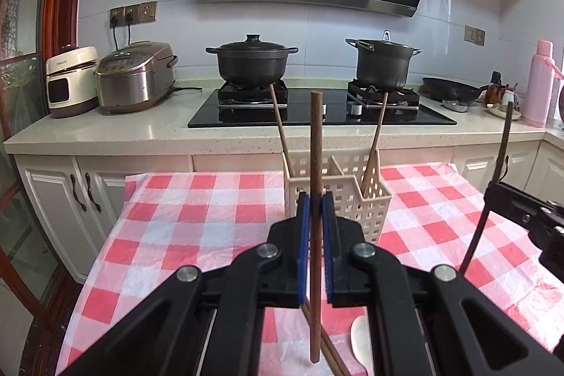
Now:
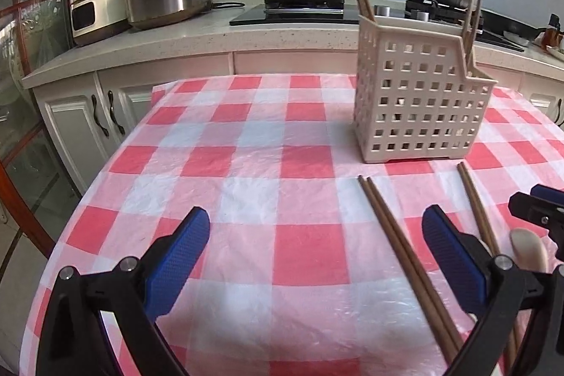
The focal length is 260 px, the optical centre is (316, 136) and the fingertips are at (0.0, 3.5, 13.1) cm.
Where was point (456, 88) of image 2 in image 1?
[355, 208]
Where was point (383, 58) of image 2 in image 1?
[294, 197]
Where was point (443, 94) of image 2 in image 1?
[344, 213]
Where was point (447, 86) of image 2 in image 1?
[347, 208]
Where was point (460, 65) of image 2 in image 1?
[356, 193]
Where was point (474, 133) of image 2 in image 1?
[379, 231]
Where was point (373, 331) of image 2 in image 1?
[293, 370]
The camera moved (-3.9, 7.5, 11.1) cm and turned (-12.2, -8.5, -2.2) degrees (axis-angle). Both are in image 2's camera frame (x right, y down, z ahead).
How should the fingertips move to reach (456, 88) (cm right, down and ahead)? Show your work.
Same point in image 1: (355, 208)
Lens distortion: too large to triangulate
Depth by eye ≈ 23.1 cm
Right of the camera ≈ 14.1 cm
Down from the camera ≈ -4.8 cm
Offset = (right, down, depth) - fingertips = (14.1, -4.8, 23.1) - (0.0, 3.5, 13.1) = (14.1, -8.3, 10.0) cm
Between the fingers? no
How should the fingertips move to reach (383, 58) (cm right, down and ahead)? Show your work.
Same point in image 1: (294, 197)
Lens distortion: too large to triangulate
Depth by eye ≈ 21.2 cm
Right of the camera ≈ 5.8 cm
Down from the camera ≈ -6.8 cm
Offset = (right, down, depth) - fingertips = (5.8, -6.8, 21.2) - (0.0, 3.5, 13.1) = (5.8, -10.3, 8.1) cm
Between the fingers? no
